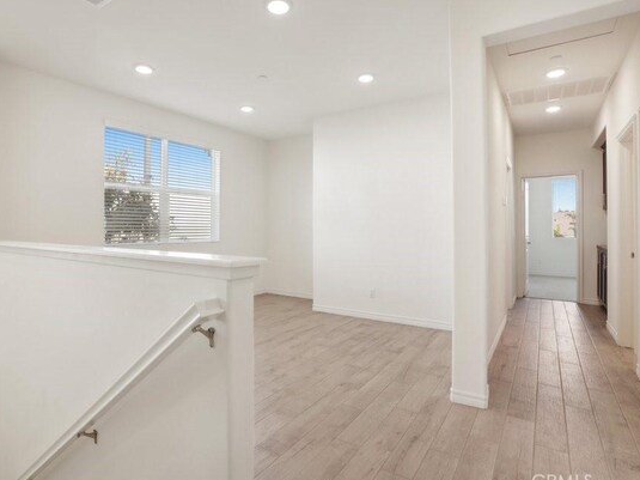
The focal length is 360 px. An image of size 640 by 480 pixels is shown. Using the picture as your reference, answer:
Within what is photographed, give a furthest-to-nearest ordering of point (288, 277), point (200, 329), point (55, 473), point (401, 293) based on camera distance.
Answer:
1. point (288, 277)
2. point (401, 293)
3. point (55, 473)
4. point (200, 329)

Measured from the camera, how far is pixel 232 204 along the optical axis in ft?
20.1

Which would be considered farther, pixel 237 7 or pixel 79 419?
pixel 237 7

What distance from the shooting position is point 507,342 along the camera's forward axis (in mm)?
4011

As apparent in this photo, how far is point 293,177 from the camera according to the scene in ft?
21.6

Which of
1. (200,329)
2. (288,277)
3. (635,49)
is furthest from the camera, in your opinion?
(288,277)

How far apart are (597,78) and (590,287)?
12.0 ft

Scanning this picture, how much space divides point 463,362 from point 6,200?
14.4ft

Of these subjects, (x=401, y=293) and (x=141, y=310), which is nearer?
(x=141, y=310)

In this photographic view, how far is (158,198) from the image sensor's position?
16.2 ft

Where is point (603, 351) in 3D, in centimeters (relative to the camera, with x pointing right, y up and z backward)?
(281, -110, -372)

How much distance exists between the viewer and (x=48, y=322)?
230 centimetres

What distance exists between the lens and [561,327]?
15.3ft

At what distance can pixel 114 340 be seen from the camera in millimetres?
1850

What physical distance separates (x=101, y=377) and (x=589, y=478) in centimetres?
261

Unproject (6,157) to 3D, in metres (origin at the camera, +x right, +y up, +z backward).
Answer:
(-3.10, 0.82, -3.37)

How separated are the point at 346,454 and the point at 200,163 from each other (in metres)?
4.77

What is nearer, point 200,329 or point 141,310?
point 200,329

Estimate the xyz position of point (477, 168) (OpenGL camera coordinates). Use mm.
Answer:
(1101, 505, -2562)

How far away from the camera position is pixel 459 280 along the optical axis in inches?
103

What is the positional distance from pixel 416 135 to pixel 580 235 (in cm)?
368

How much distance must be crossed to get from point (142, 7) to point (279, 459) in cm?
324

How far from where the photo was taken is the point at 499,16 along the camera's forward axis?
248cm
